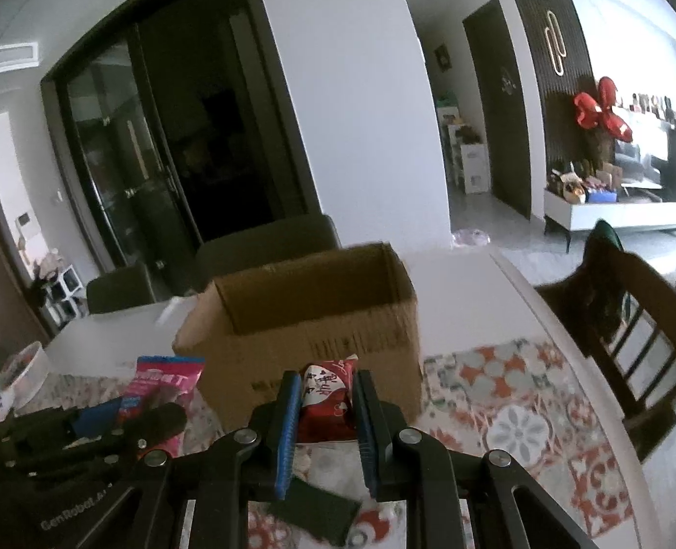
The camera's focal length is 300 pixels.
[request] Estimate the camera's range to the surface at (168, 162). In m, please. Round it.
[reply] 1.4
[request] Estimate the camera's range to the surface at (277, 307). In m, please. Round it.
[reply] 0.4
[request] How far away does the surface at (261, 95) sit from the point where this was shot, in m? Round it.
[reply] 1.3
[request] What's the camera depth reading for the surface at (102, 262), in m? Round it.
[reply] 1.6
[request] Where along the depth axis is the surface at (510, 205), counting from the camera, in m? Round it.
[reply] 2.8
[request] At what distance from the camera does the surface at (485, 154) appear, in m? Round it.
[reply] 2.9
